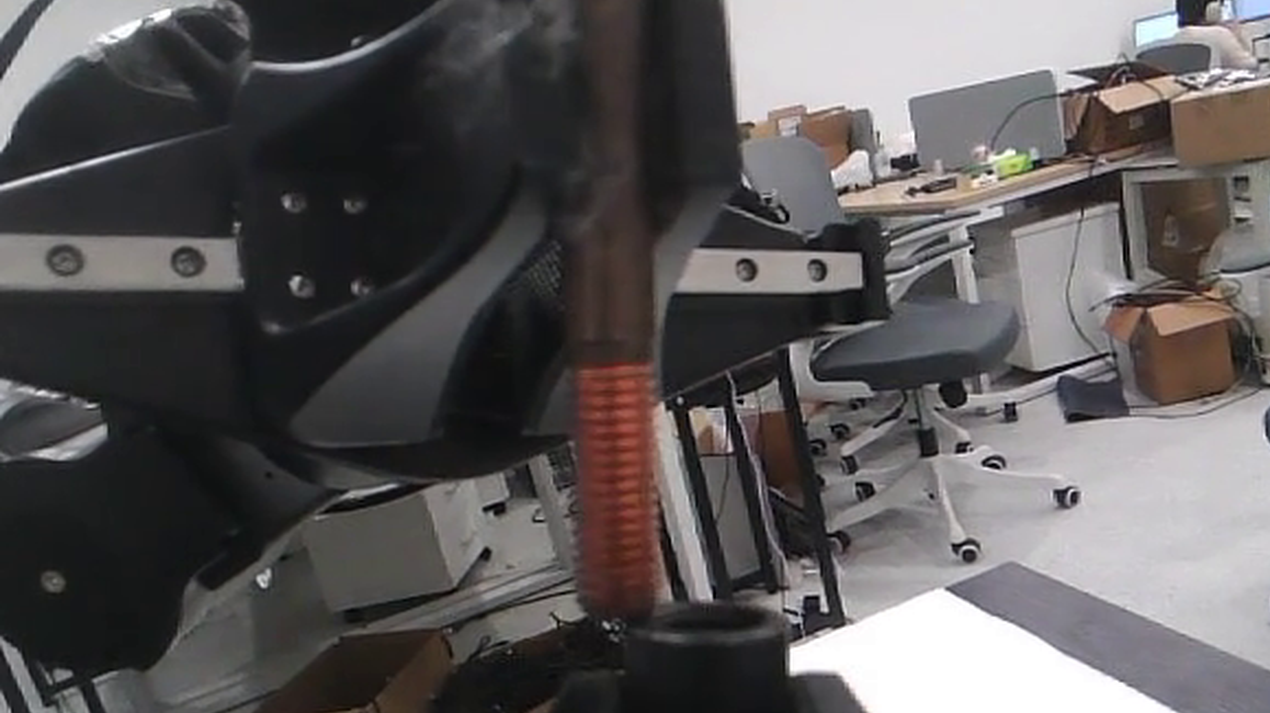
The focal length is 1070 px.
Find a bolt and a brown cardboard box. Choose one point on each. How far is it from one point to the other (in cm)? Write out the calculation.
Bolt: at (66, 259), depth ≈ 14.7 cm
Brown cardboard box: at (1251, 121), depth ≈ 311.5 cm
Difference in the image plane ≈ 191.3 cm
Depth difference = 311.5 − 14.7 = 296.8 cm
Straight-line distance = √(difference in the image plane² + depth difference²) = √(191.3² + 296.8²) = 353.1 cm
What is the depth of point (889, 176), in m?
4.31
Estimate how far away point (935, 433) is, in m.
3.20
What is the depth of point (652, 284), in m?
0.10
